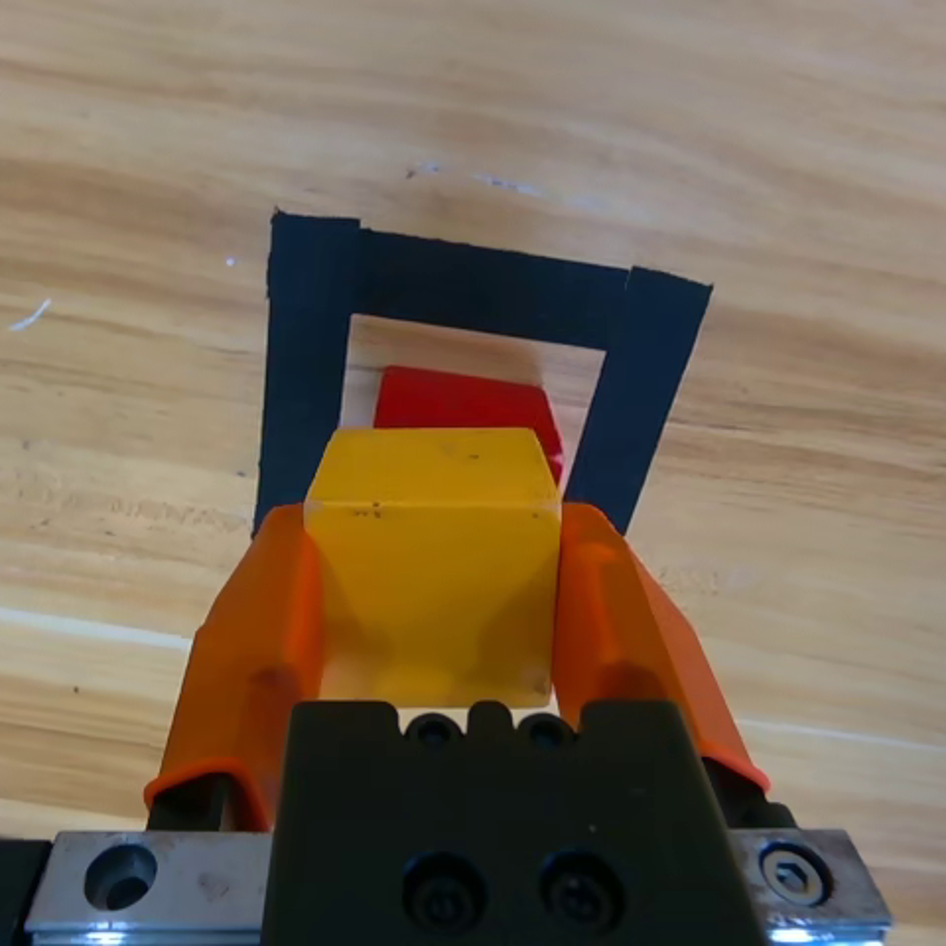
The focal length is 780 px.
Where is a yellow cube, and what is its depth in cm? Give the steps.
Pixel: (430, 523)
Edges: (322, 566), (556, 566)
Apparent size = 556 - 322 = 234 px
Physical size ≈ 3.9 cm
Depth = focal length * physical size / apparent size = 780 * 3.9 / 234 = 13.0 cm
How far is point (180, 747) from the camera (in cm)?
9.2
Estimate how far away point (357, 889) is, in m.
0.064
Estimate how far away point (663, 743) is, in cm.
7.7
